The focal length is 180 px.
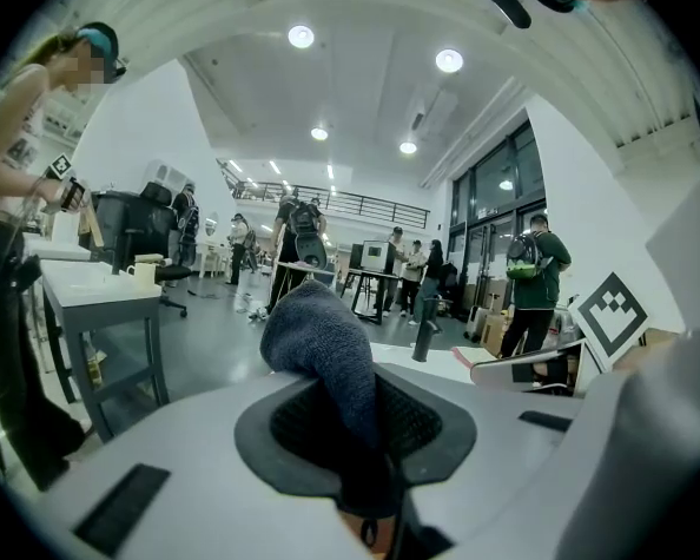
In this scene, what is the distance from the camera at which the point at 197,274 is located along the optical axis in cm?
303.6

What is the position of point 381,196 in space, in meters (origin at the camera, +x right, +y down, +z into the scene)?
(1.094, -2.925, 5.841)

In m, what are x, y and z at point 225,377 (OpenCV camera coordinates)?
(-0.716, 0.571, 0.839)

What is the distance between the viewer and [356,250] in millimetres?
3012

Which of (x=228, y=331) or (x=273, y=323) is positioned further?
(x=228, y=331)

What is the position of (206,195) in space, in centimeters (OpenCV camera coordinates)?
(-299.8, -176.8, 292.6)

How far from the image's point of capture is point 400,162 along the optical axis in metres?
5.148

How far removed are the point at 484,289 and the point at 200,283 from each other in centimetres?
586.0

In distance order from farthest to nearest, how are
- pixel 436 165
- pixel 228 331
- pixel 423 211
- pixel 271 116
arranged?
pixel 423 211 > pixel 436 165 > pixel 271 116 > pixel 228 331

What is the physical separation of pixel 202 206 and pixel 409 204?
6101mm

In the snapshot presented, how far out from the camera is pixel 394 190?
583.4 centimetres

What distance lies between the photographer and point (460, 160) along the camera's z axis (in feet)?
13.734

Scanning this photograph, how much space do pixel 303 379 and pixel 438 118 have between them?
18.860ft

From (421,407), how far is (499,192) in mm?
5239

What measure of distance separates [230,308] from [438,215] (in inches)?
246.07

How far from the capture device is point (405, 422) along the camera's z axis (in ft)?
0.237

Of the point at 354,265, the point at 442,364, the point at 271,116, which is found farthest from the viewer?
the point at 271,116

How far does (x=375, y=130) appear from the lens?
4.142 meters

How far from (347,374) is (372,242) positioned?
269.3 centimetres

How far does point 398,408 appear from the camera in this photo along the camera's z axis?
0.253ft

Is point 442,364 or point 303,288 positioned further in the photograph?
point 442,364

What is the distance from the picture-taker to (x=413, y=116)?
136.46 inches

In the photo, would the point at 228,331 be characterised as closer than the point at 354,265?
Yes
